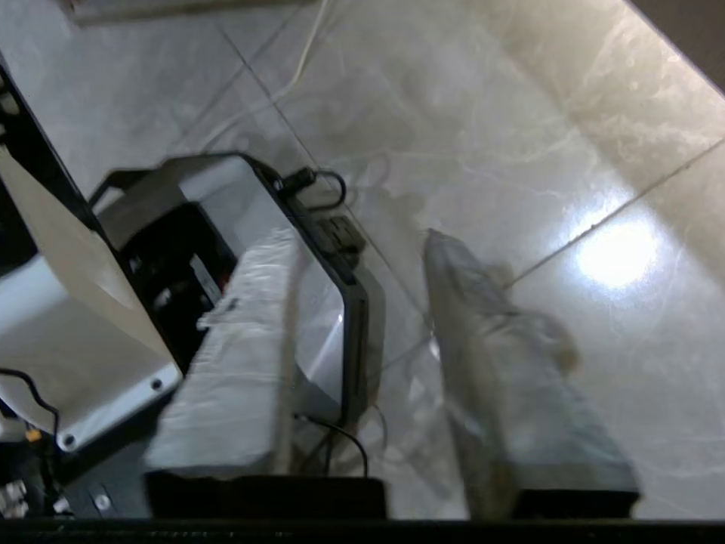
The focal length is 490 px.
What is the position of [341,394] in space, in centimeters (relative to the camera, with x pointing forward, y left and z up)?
(56.0, 2.5, -14.0)

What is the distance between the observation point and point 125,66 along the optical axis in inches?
34.54

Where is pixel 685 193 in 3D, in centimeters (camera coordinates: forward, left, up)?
(64.4, -40.4, 9.9)

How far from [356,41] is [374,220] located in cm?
27.5

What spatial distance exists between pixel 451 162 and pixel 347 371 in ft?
1.142

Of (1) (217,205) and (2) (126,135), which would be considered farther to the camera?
(2) (126,135)

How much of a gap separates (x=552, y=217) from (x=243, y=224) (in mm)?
417

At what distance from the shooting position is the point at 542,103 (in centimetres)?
69.0

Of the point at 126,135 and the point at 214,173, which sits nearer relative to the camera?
the point at 214,173

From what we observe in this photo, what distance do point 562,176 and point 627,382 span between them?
0.284 metres

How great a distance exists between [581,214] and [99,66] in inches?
35.05

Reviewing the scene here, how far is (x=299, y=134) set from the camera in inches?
30.15

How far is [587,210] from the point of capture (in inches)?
26.86

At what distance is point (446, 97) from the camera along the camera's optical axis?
72.2 cm

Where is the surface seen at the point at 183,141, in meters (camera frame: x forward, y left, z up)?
(0.834, 0.315, 0.230)

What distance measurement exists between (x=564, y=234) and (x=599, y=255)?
5.1cm

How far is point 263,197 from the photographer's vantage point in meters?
0.591

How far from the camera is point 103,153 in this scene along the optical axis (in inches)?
35.35

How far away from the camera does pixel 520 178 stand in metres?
0.693

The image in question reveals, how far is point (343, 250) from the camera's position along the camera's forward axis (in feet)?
2.300
